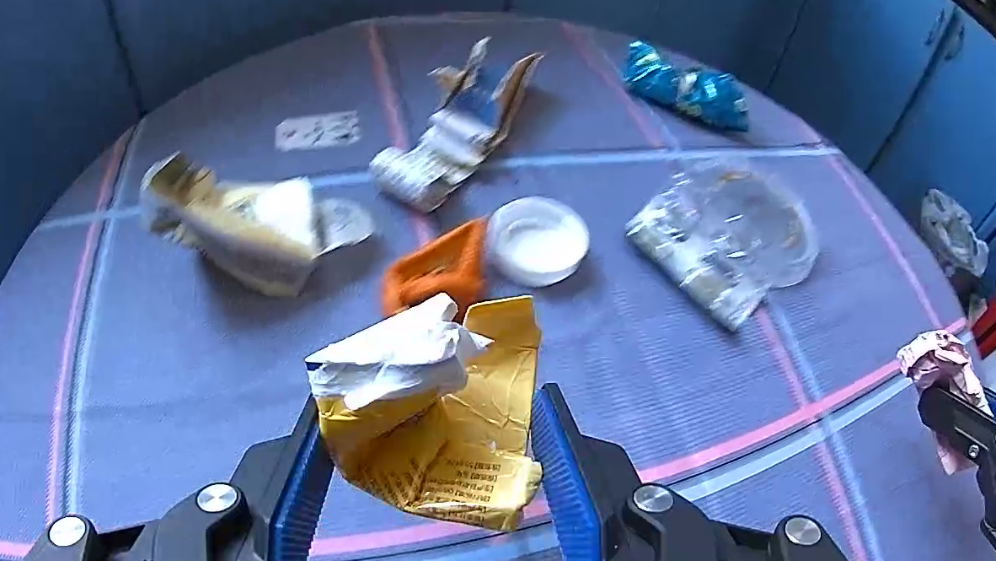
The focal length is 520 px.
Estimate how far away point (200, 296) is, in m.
0.202
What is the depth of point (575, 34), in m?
0.355
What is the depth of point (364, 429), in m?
0.101
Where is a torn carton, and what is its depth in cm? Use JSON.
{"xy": [463, 133], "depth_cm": 24.5}
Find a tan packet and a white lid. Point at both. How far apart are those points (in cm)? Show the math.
Tan packet: pixel (235, 226), depth ≈ 18.8 cm
White lid: pixel (538, 240), depth ≈ 22.4 cm
Difference in the image plane ≈ 12.1 cm
Depth difference = 22.4 - 18.8 = 3.6 cm
Straight-line distance = √(difference in the image plane² + depth difference²) = √(12.1² + 3.6²) = 12.6 cm
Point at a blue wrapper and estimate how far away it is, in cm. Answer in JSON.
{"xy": [686, 91], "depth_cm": 28.6}
